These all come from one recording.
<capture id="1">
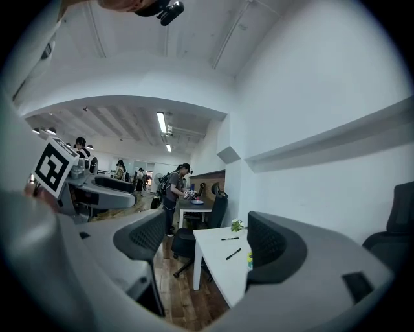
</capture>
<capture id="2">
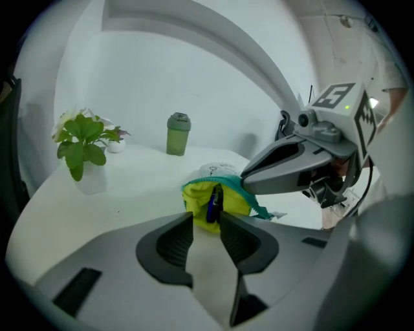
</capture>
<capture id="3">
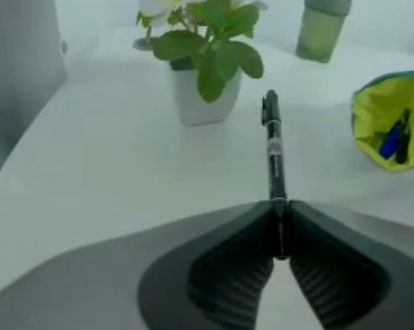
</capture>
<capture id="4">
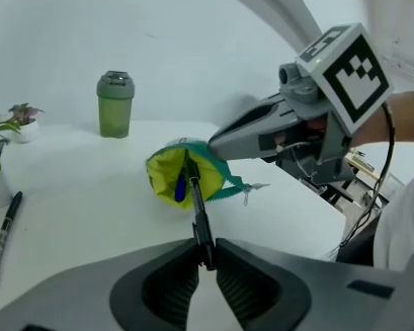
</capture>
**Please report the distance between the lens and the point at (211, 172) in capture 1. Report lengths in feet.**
7.6

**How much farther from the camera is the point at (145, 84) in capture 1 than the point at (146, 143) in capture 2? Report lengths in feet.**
1.7

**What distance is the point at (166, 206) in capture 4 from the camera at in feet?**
0.7

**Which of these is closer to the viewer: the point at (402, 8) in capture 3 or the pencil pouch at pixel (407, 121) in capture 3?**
pencil pouch at pixel (407, 121) in capture 3

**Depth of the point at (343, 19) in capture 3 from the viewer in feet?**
1.0

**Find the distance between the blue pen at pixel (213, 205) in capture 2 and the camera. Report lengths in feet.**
0.4

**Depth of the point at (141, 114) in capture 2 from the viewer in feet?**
1.3

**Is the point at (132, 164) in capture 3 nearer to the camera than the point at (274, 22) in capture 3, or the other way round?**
point at (132, 164) in capture 3

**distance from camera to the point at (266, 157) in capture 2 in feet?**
0.4

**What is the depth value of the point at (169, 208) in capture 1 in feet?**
5.8

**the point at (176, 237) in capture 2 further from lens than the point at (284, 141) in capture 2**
no

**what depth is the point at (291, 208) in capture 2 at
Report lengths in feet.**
0.7

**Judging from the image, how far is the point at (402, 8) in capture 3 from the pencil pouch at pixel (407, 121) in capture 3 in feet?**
2.1

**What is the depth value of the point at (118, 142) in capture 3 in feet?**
0.7

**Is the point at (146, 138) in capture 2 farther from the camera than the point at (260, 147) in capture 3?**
yes

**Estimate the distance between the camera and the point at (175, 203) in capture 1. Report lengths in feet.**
6.0

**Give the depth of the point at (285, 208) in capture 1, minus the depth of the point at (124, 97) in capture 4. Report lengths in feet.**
1.2

